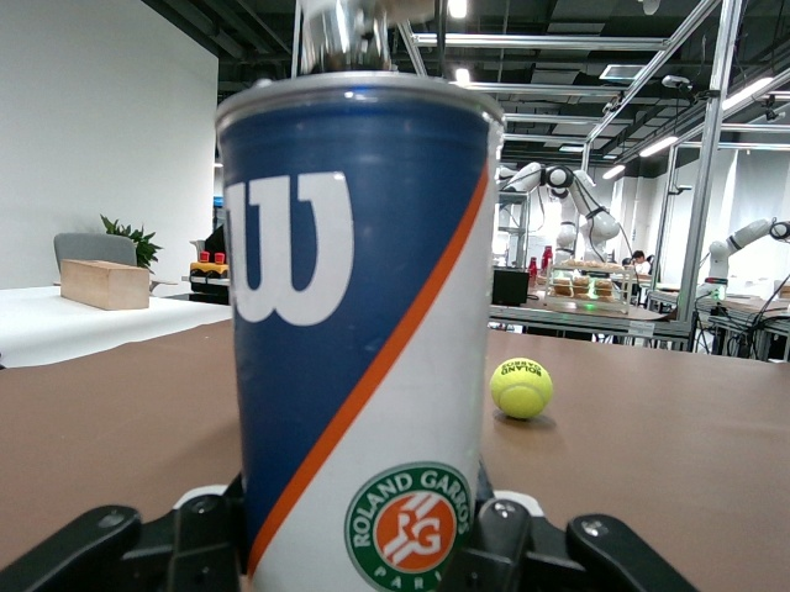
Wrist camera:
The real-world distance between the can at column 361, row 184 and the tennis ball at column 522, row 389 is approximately 456 millimeters.
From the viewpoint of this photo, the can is 90 millimeters away.
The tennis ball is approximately 65 millimeters in width.
